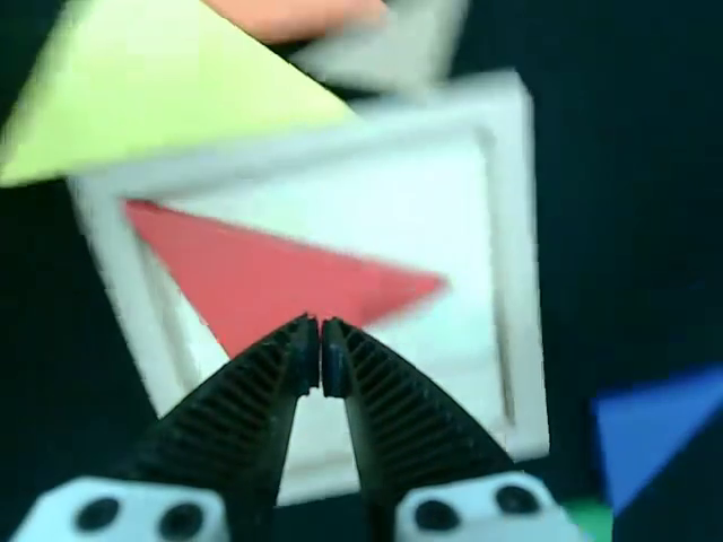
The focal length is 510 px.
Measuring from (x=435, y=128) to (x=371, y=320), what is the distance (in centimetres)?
6.3

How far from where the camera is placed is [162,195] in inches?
5.88

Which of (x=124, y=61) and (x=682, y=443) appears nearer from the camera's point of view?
(x=124, y=61)

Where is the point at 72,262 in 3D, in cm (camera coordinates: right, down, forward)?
(-8.4, 0.0, 15.4)

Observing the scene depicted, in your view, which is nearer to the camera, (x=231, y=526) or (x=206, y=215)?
(x=231, y=526)

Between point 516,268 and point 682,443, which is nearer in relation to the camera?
point 516,268

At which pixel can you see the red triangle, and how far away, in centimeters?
(272,283), 15.8 centimeters

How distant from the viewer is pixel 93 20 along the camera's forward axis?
0.131 meters

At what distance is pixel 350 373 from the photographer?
0.363ft

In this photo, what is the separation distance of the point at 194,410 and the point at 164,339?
0.239ft

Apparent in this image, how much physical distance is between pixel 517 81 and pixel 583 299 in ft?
0.245

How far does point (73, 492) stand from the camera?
2.94 inches

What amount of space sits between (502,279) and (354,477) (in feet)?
0.292

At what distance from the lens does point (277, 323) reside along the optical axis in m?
0.163

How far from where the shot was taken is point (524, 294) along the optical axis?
167mm

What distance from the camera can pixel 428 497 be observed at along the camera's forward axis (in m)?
0.076

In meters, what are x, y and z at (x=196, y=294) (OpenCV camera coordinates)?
(-0.049, 0.010, 0.157)

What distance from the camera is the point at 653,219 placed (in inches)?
6.47
